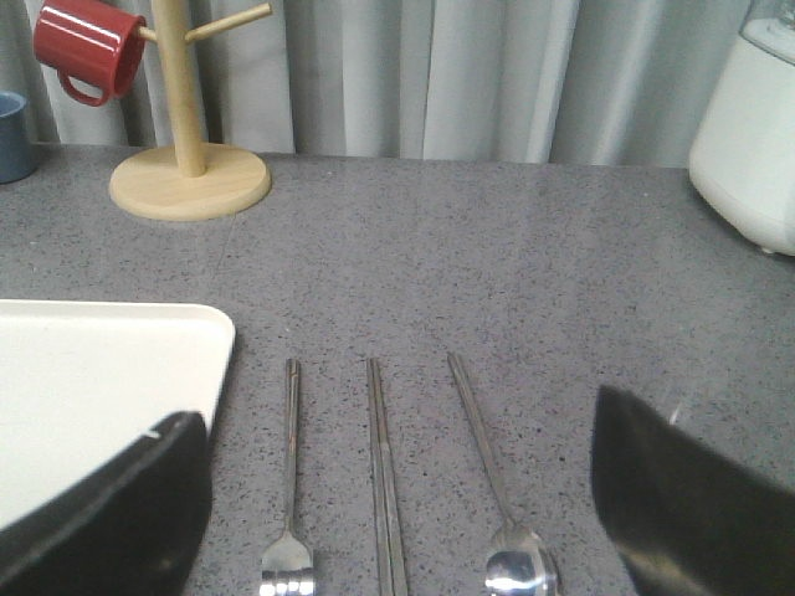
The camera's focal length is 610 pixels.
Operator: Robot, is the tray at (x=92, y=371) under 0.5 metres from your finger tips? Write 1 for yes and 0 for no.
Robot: 1
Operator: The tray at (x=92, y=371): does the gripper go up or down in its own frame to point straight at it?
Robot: down
